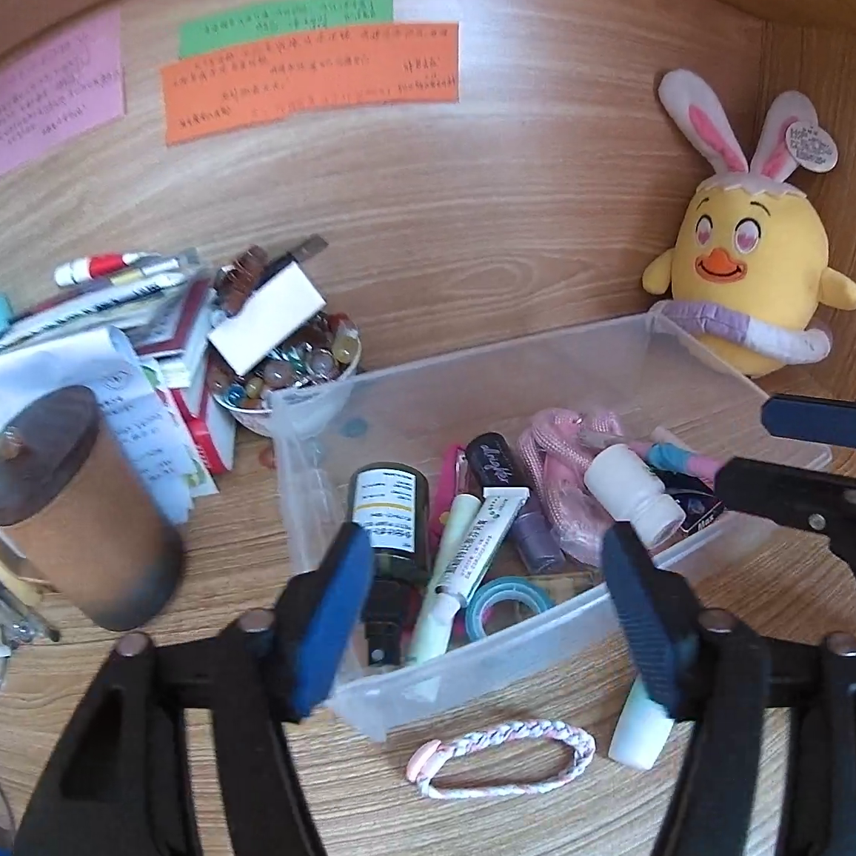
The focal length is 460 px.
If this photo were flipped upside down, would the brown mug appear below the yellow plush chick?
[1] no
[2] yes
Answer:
1
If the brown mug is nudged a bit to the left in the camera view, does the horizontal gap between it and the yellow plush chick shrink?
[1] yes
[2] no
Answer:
2
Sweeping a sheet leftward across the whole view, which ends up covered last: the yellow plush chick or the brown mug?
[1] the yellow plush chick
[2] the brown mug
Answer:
2
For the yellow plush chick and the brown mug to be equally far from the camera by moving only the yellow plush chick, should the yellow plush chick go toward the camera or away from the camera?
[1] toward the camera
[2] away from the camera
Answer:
1
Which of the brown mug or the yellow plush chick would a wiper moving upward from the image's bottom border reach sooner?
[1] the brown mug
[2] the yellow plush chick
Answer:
1
